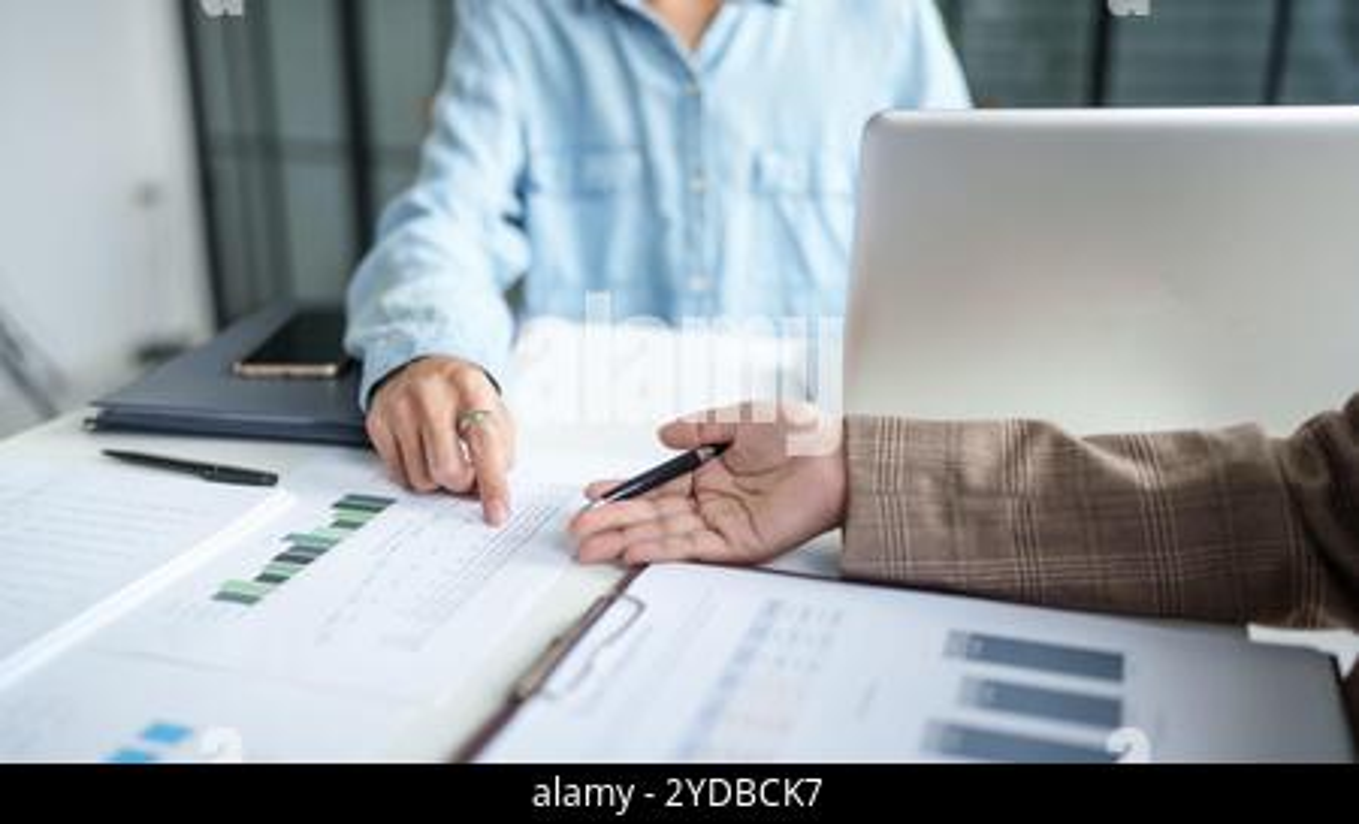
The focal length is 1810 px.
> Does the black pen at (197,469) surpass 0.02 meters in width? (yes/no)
no
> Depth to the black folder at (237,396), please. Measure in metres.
1.45 meters, roughly.
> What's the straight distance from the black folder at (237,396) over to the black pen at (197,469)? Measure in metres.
0.14 meters or so.
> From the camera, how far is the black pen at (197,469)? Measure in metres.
About 1.33 meters.
